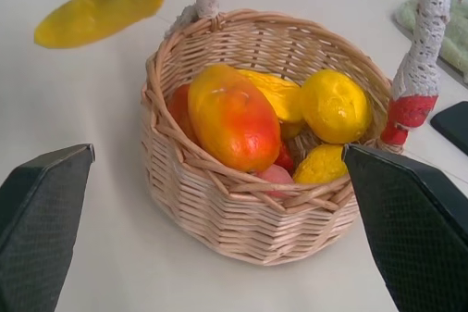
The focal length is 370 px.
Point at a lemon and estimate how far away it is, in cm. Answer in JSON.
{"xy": [335, 106], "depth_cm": 27.6}
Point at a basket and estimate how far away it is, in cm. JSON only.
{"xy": [221, 205], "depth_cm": 22.3}
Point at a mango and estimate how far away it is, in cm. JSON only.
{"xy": [234, 120], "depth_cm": 23.9}
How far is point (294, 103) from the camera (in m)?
0.318
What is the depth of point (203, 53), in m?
0.325
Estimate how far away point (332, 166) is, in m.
0.275
